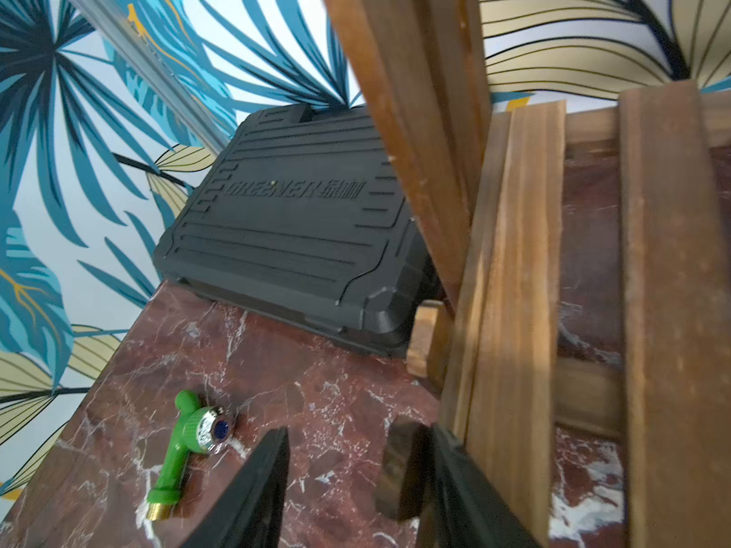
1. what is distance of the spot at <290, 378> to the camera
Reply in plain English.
The spot at <290, 378> has a depth from the camera of 0.312m.
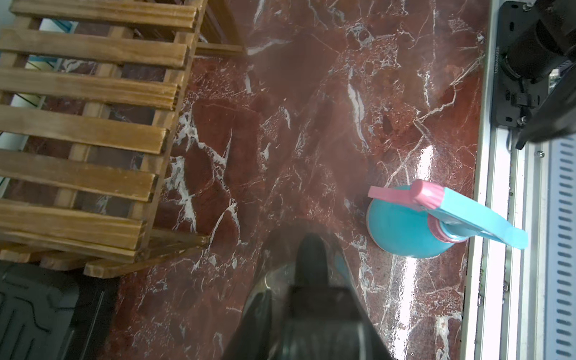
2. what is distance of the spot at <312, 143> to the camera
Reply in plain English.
The spot at <312, 143> has a depth from the camera of 0.368m.
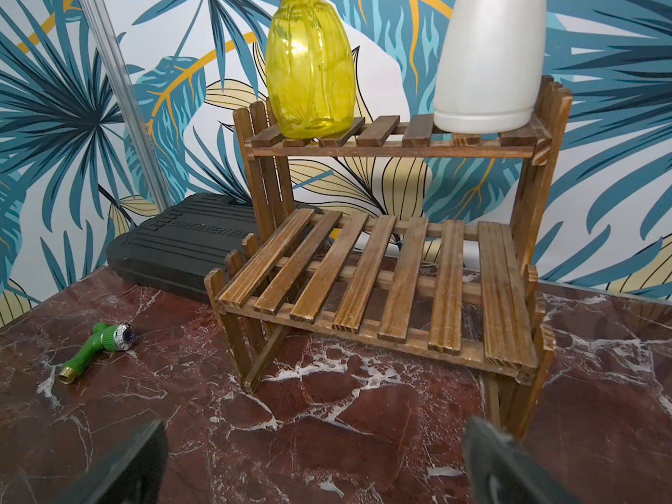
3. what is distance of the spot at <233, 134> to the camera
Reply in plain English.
The spot at <233, 134> has a depth from the camera of 0.701m.
